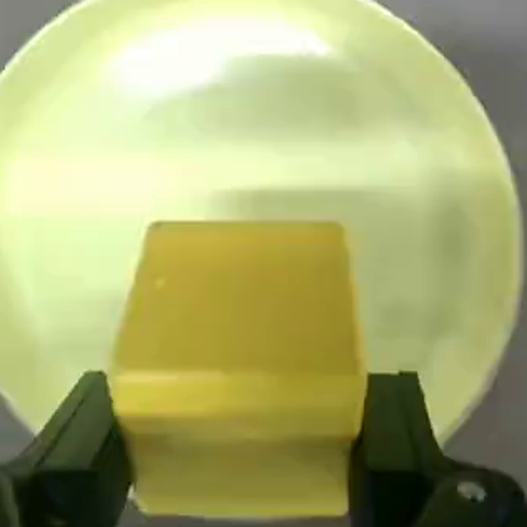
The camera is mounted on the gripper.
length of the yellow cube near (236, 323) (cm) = 6.5
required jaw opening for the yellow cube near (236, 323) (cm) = 4.6
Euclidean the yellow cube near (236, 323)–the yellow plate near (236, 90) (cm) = 10.5
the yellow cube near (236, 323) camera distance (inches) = 5.0
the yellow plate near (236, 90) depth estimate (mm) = 212
